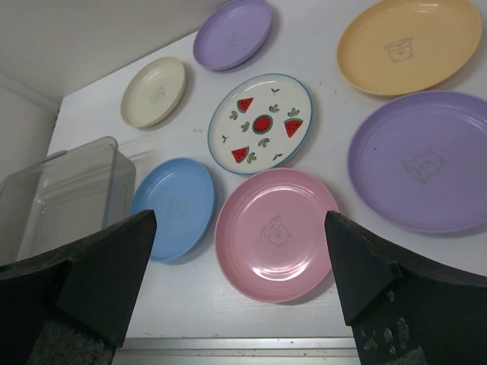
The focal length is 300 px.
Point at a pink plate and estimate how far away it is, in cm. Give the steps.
Position in the image: (272, 256)
Opposite edges: (267, 301), (282, 168)
Apparent size = sqrt((282 - 267)^2 + (301 - 168)^2) = 134 px
Real size: about 19.8 cm
Depth = focal length * real size / apparent size = 300 * 19.8 / 134 = 44.3 cm
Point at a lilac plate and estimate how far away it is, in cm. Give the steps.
Position in the image: (418, 151)
Opposite edges: (417, 93), (417, 230)
Apparent size = 230 - 93 = 137 px
Real size: about 19.1 cm
Depth = focal length * real size / apparent size = 300 * 19.1 / 137 = 41.8 cm
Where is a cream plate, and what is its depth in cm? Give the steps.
Position in the image: (259, 125)
Opposite edges: (219, 165), (301, 83)
Apparent size = sqrt((301 - 219)^2 + (165 - 83)^2) = 116 px
Real size: about 20.8 cm
Depth = focal length * real size / apparent size = 300 * 20.8 / 116 = 53.8 cm
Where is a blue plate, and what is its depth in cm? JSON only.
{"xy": [178, 190], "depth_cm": 57.8}
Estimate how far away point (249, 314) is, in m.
0.433
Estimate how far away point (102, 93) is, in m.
0.855
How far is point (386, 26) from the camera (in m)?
0.495
